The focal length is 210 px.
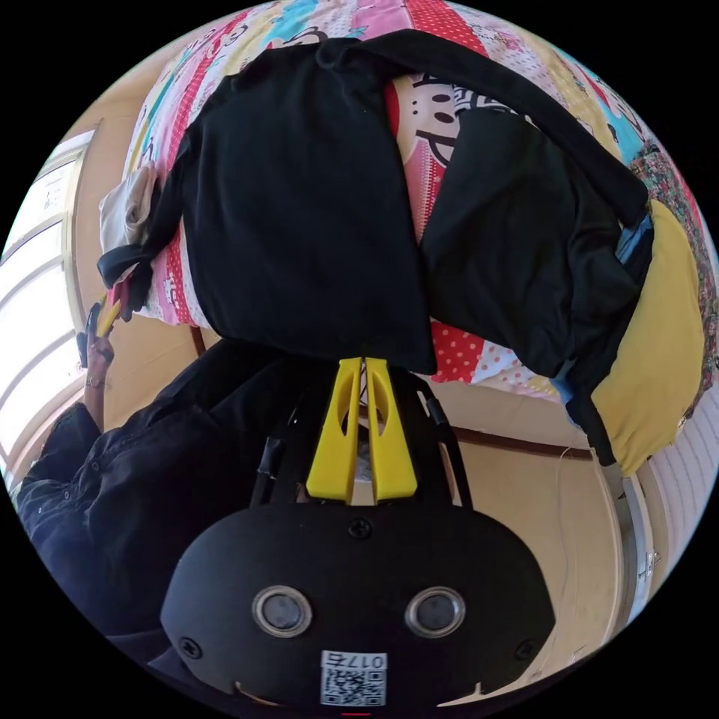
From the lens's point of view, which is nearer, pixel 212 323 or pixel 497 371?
pixel 497 371

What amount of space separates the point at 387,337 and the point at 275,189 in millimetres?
315

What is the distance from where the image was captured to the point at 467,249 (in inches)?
8.41

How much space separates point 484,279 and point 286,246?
301 mm

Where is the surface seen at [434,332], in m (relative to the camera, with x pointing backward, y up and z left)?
(-0.305, 0.050, -0.120)

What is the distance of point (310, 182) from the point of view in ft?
0.799

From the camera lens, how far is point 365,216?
249 mm

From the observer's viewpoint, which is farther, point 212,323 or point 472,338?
point 212,323

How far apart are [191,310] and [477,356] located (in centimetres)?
70.4

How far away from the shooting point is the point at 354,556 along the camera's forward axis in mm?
38

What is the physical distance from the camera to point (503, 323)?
23.2 cm

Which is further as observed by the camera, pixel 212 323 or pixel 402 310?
pixel 212 323

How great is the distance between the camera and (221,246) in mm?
342

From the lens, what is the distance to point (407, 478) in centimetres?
6.2

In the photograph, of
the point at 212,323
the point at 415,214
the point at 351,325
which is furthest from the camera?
the point at 212,323

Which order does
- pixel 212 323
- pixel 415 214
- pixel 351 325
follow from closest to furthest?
1. pixel 415 214
2. pixel 351 325
3. pixel 212 323

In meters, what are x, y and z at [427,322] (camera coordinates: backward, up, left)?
(-0.286, 0.062, -0.102)

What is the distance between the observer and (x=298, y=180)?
0.245m

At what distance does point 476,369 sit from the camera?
1.020 feet

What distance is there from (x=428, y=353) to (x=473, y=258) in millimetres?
149

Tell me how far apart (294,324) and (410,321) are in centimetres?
20.3

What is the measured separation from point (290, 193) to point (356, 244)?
0.149 metres

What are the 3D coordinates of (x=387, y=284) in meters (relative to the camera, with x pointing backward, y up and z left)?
(-0.280, 0.114, -0.044)
